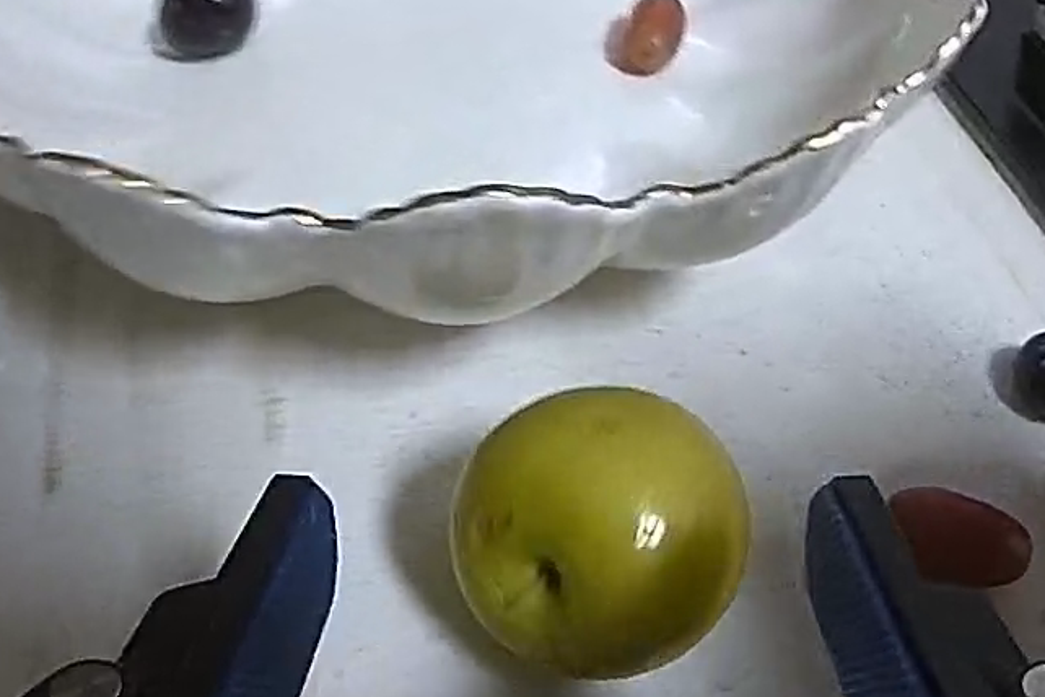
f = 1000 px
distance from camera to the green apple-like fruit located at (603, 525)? 13.8 cm
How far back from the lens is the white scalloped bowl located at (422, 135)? 25.3 cm
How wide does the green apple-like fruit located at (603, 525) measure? 4.6 cm
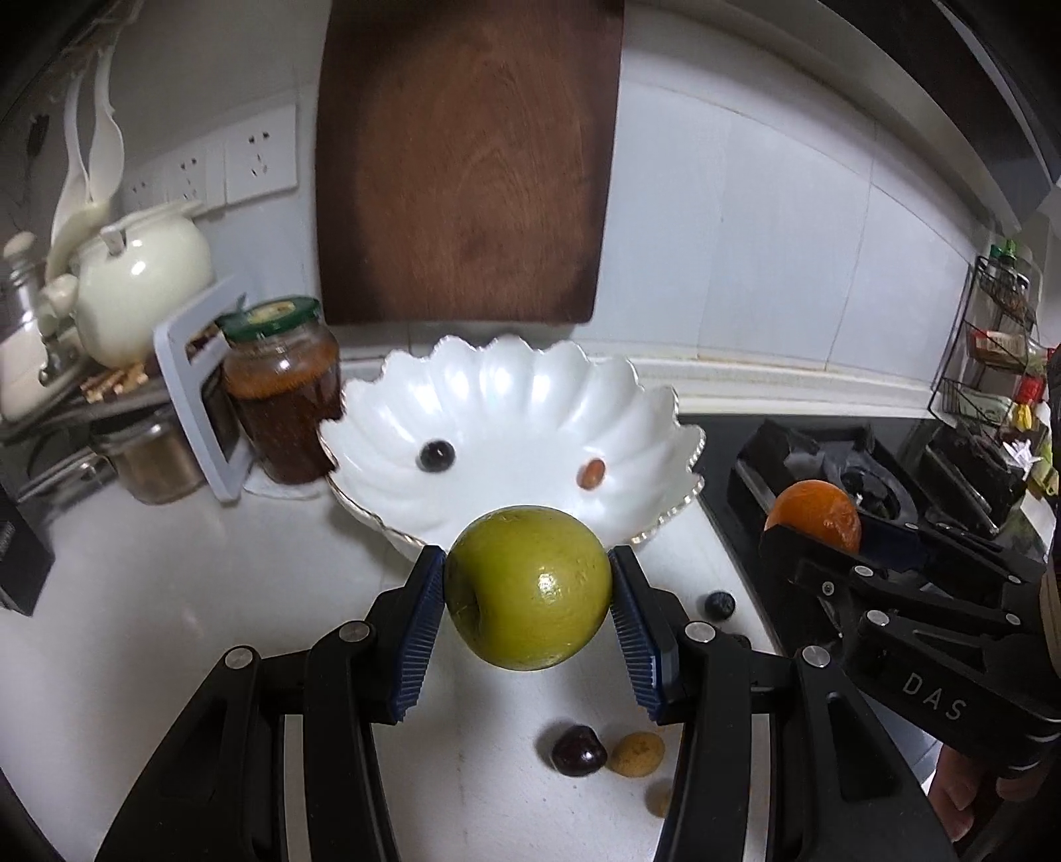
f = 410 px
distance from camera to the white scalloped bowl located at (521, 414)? 39.9 cm
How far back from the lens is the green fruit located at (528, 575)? 9.4 cm
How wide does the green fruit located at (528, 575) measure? 4.5 cm
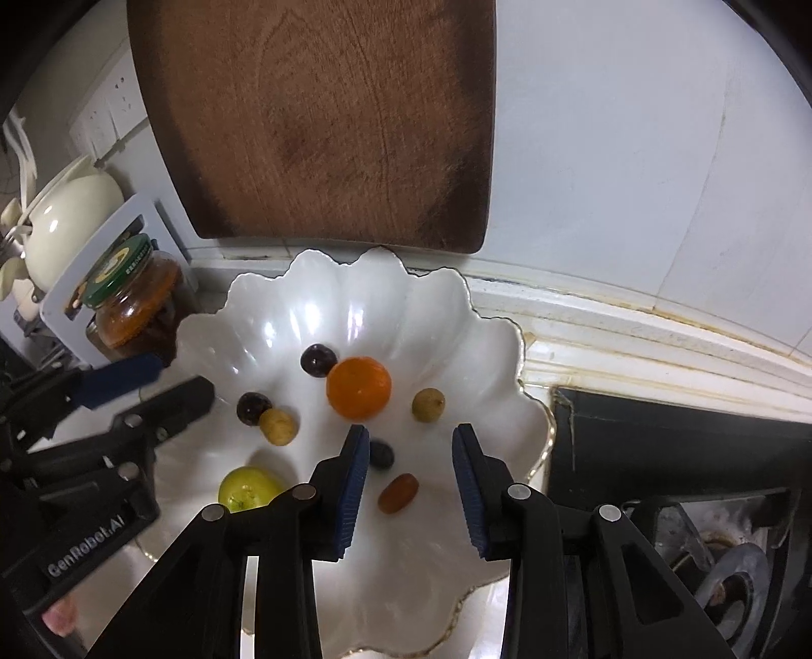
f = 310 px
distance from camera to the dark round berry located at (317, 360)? 22.9 cm
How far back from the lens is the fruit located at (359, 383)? 20.2 cm
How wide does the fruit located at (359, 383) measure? 4.5 cm
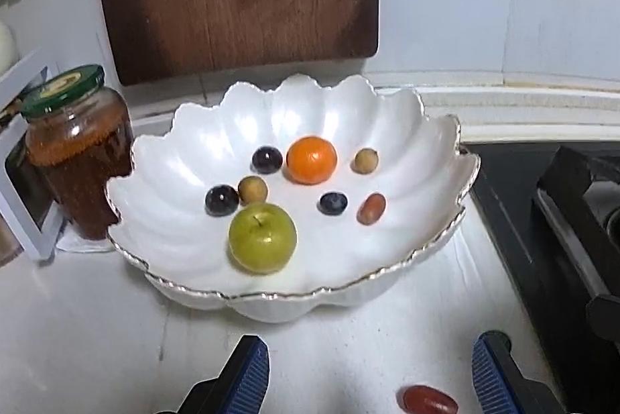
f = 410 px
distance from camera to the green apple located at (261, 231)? 26.3 cm
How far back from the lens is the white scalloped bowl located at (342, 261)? 29.9 cm
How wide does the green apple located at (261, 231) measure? 4.6 cm
